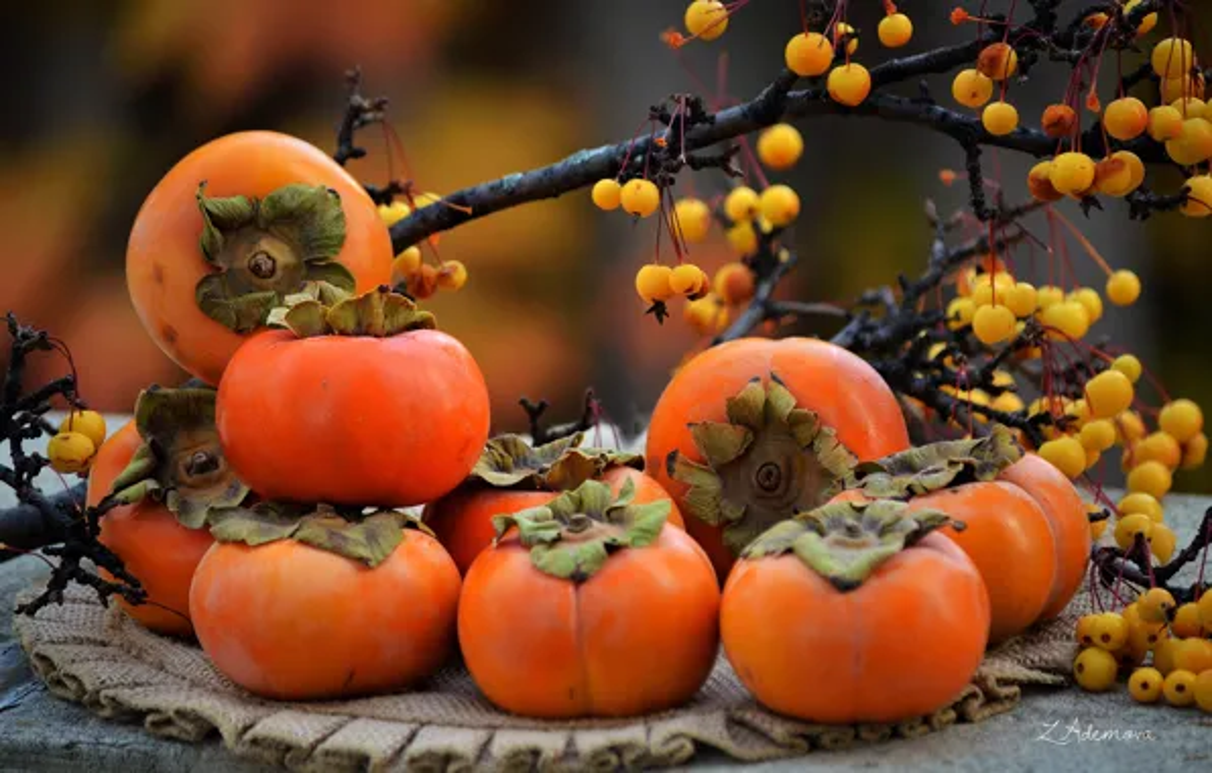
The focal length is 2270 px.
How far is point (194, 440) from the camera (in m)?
0.695
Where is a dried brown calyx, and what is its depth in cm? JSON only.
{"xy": [849, 538], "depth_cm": 58.9}
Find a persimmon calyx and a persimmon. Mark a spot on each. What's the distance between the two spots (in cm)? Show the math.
Persimmon calyx: at (316, 529), depth ≈ 62.2 cm
Persimmon: at (352, 405), depth ≈ 62.8 cm
Difference across the image ≈ 3.5 cm
Depth difference = 62.8 − 62.2 = 0.6 cm
Total distance = √(difference across the image² + depth difference²) = √(3.5² + 0.6²) = 3.6 cm
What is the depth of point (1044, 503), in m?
0.657
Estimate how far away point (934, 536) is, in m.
0.593
